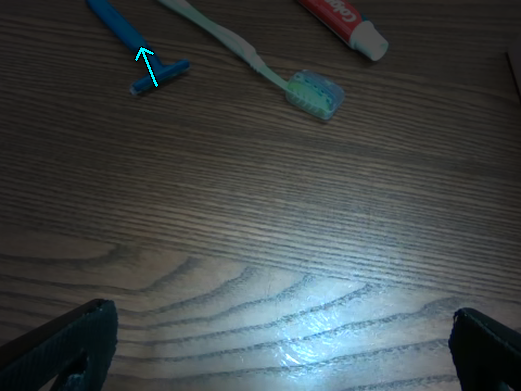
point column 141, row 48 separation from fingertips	208mm
